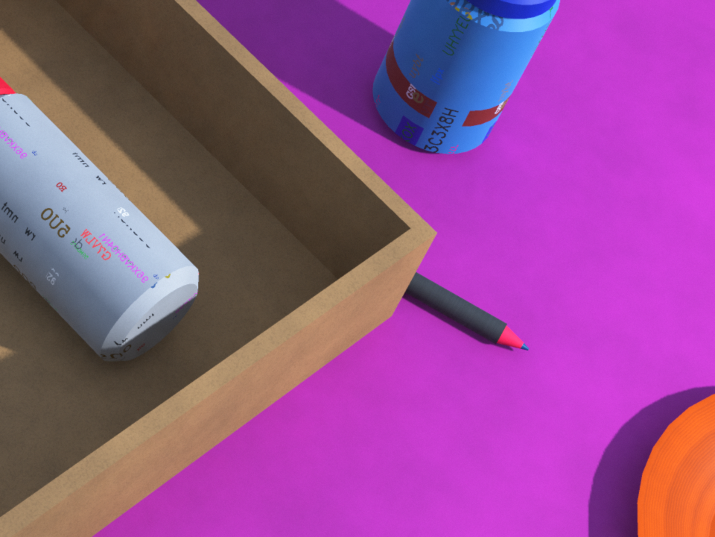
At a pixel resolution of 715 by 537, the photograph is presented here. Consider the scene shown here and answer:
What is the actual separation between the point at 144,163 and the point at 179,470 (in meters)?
0.184

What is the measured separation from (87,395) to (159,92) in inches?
7.69

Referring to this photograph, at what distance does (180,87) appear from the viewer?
1.097m

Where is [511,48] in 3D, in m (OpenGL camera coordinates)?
(0.081, 0.115, -1.086)

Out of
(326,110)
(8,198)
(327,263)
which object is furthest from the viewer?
(326,110)

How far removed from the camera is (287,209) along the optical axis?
3.558ft

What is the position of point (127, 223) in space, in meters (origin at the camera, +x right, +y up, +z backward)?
(-0.109, 0.021, -0.985)

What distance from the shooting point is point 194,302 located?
1047 millimetres

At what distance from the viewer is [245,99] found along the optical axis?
106.3 cm

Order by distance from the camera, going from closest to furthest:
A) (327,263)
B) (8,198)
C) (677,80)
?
(8,198) < (327,263) < (677,80)

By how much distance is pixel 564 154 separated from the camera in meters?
1.188

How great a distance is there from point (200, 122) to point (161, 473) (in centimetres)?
21.8

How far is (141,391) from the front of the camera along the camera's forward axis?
1008 mm

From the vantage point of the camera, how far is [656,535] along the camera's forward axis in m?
1.033

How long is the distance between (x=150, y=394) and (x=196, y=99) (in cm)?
17.3

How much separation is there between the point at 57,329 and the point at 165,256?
2.91 inches

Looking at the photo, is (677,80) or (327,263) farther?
(677,80)

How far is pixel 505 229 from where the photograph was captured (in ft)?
3.745

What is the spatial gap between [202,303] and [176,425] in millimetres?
132

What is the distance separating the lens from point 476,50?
3.557ft

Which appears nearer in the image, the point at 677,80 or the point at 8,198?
the point at 8,198

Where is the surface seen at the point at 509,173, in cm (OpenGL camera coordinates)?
(8.6, 5.4, -116.6)
